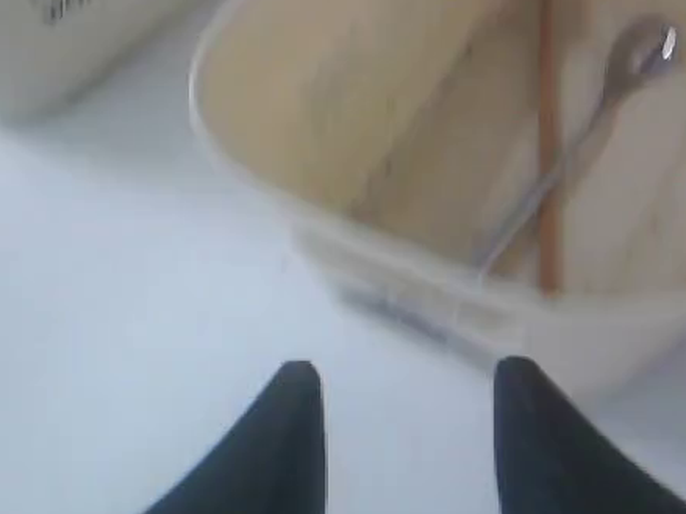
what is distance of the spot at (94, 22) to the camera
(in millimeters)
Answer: 382 millimeters
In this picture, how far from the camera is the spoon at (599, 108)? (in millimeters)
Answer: 376 millimeters
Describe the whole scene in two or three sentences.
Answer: A cream-coloured container with rounded corners sits on a pale surface, with a silvery spoon and a slim reddish-brown stick lying crossed inside it. Part of another pale object shows in the top left corner. Two dark gripper fingers reach in from the bottom edge, and the image is quite blurry.
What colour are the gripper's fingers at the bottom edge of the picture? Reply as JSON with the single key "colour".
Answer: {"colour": "black"}
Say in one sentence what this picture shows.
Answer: A blurry view from above shows a gripper's two dark fingers near a cream-coloured container holding a metal spoon and a thin brown stick.
